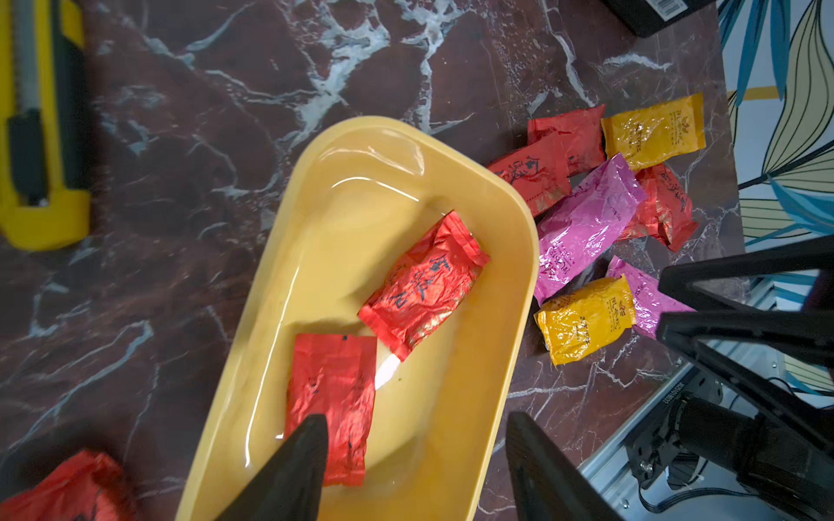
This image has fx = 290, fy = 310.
[request] Suppose the planner flips the frame vertically. Which side, right or left, holds the pink sachet at <586, 221>? Answer in JSON.
[reply] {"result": "right"}
[request] Which image direction, left or right, takes a centred tool toward the pink sachet at <586, 221>? Answer in JSON.
[reply] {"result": "right"}
